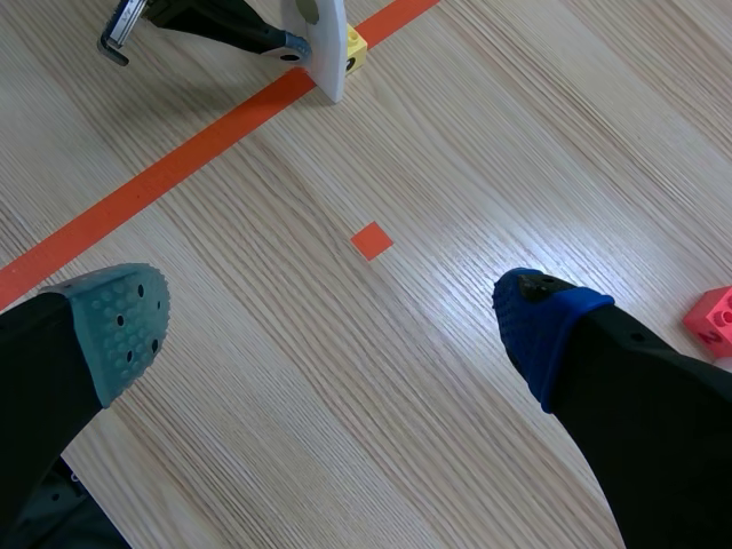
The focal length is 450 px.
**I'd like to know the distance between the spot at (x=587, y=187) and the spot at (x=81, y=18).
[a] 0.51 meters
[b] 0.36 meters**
[b] 0.36 meters

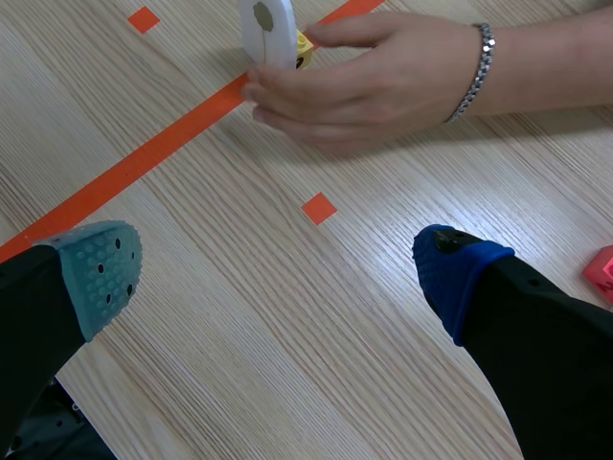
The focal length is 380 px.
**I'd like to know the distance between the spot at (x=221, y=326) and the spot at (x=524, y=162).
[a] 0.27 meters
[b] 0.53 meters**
[a] 0.27 meters

